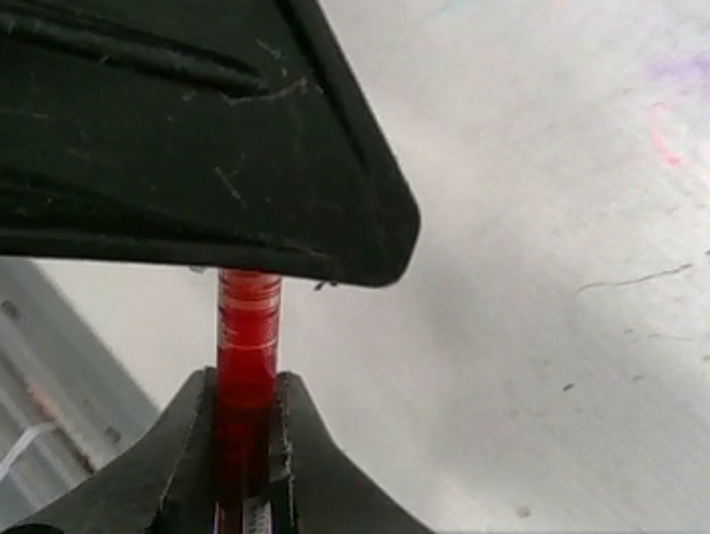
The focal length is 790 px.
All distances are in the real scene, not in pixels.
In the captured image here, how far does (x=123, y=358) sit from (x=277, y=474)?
0.20 metres

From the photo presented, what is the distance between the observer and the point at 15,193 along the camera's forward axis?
0.09 m

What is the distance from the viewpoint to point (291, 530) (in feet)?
0.26

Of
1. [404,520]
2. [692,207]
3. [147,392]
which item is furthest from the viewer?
[147,392]

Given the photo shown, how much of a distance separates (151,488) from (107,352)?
0.673 feet

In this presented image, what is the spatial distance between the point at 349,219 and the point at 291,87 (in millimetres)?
20

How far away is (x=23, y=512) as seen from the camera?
0.29 m

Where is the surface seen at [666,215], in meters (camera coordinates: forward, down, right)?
(0.221, -0.014, 0.084)

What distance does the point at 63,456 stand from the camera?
293 millimetres

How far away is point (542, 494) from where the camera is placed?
9.00 inches

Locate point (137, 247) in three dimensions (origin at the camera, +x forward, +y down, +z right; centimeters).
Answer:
(9.3, -0.2, -2.6)

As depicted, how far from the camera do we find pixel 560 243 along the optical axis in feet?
0.75

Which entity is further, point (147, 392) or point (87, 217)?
point (147, 392)

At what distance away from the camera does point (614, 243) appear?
225 mm

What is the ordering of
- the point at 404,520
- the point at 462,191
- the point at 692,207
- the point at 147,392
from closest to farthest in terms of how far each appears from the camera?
the point at 404,520 < the point at 692,207 < the point at 462,191 < the point at 147,392

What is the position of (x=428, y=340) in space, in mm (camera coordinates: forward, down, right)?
(241, 22, 22)

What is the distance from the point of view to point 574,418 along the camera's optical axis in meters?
0.23

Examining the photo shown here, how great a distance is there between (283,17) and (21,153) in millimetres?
34

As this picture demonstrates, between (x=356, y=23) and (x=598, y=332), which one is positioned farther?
(x=356, y=23)

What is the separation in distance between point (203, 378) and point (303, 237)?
0.05m

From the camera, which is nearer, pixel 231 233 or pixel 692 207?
pixel 231 233

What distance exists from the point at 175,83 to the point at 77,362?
8.86 inches

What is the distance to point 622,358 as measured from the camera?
223mm
